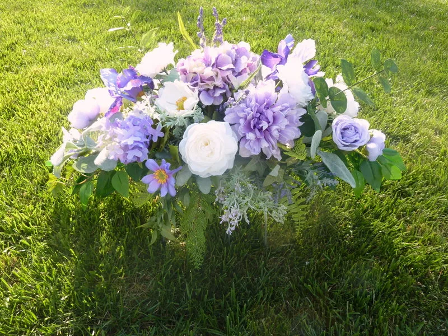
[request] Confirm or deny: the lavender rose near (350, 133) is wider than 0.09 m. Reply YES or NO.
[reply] NO.
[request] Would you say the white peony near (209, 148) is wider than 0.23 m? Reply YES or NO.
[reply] NO.
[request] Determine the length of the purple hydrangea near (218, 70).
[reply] 0.140 m.
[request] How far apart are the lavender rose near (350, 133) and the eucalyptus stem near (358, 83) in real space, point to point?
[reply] 0.108 m.
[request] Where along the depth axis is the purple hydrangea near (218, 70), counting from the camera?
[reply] 0.872 m.
